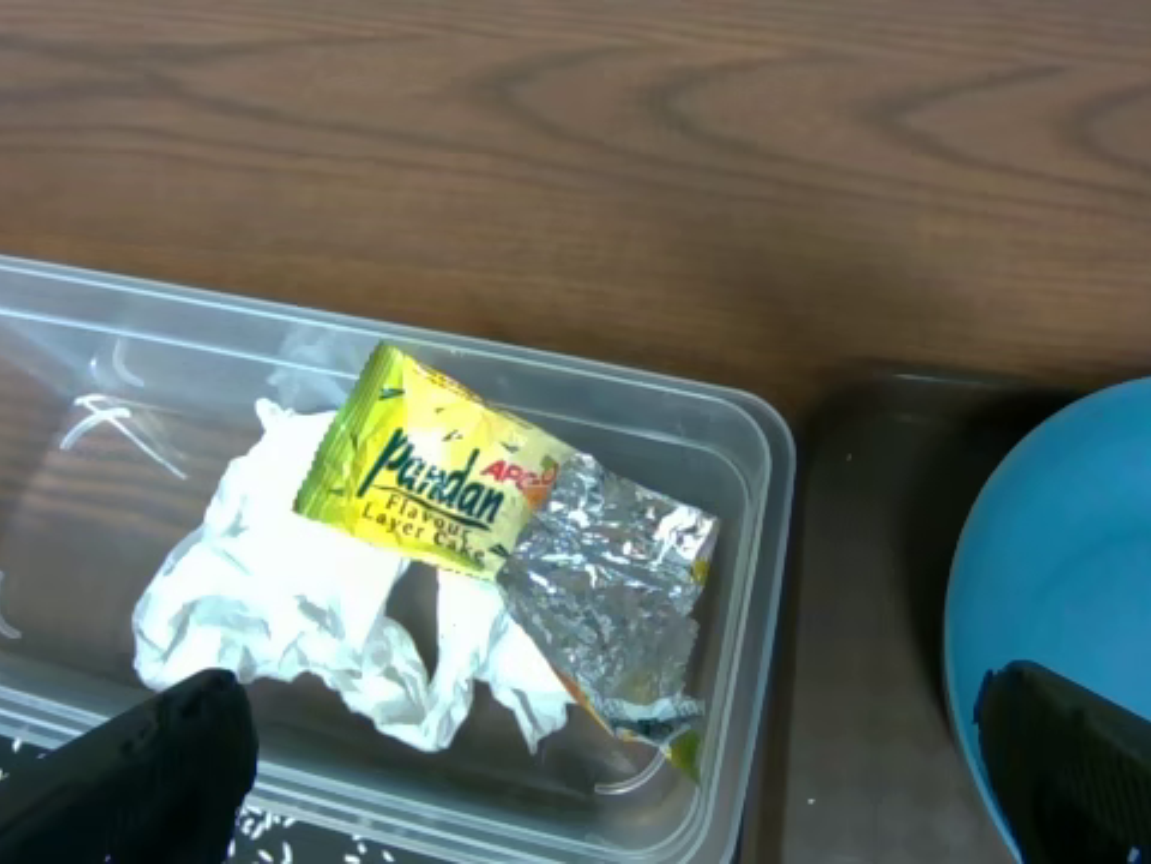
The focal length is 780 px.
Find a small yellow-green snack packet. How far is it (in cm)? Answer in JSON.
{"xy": [430, 478], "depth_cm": 24.1}
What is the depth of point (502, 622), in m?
0.268
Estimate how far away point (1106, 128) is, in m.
0.372
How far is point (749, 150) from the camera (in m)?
0.380
